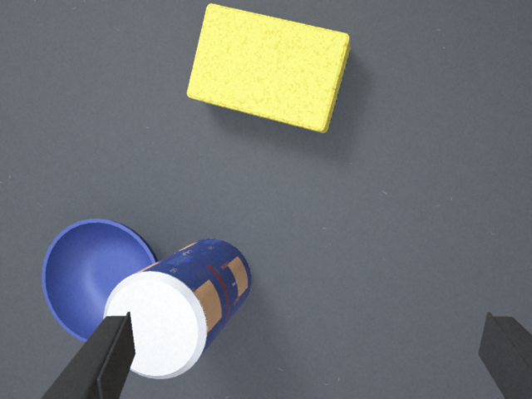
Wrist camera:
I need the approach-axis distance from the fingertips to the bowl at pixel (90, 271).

26.9 cm

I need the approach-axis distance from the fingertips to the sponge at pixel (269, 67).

25.1 cm

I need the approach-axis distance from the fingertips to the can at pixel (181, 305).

13.7 cm

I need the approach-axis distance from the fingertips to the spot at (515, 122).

24.4 cm

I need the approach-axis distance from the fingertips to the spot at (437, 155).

24.7 cm

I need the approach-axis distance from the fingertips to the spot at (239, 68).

25.5 cm

